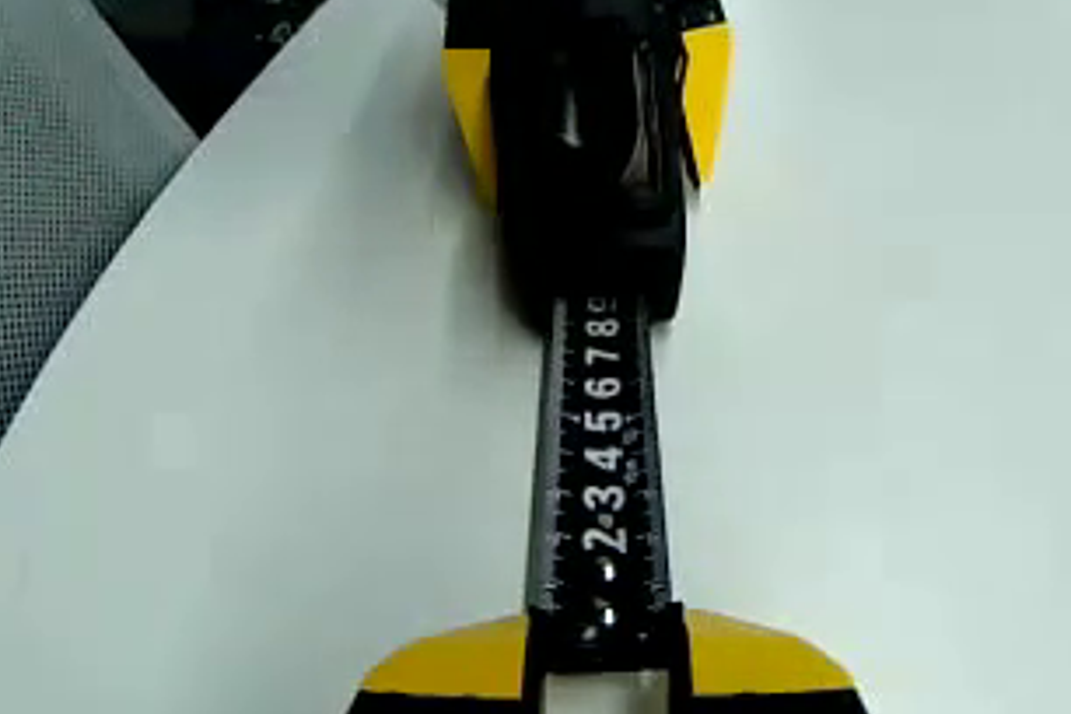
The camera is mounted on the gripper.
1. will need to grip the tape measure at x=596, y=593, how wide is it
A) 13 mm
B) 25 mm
B)
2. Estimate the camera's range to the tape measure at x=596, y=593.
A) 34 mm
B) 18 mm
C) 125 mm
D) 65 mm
C)
